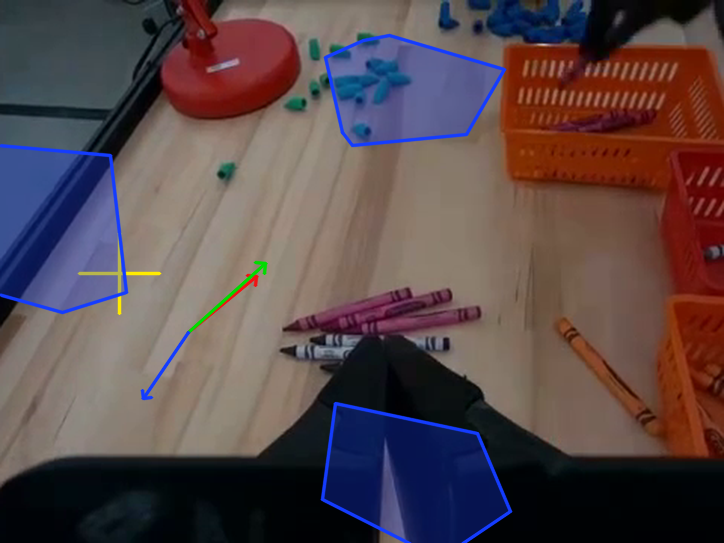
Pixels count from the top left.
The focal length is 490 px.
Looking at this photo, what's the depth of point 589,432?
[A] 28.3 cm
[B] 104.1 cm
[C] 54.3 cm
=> [A]
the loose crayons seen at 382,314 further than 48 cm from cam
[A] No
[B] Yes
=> [A]
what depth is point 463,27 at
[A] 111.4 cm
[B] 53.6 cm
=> [B]
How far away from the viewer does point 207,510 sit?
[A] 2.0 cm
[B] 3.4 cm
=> [B]
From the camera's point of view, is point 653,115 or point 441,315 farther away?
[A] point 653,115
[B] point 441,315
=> [A]
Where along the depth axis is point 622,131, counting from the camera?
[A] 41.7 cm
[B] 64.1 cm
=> [A]
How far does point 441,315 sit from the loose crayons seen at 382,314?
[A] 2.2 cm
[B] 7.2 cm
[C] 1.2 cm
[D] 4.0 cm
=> [D]
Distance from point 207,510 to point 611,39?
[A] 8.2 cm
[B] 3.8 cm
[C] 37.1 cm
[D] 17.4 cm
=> [C]
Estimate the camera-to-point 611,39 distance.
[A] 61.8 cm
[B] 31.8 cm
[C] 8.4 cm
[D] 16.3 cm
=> [B]
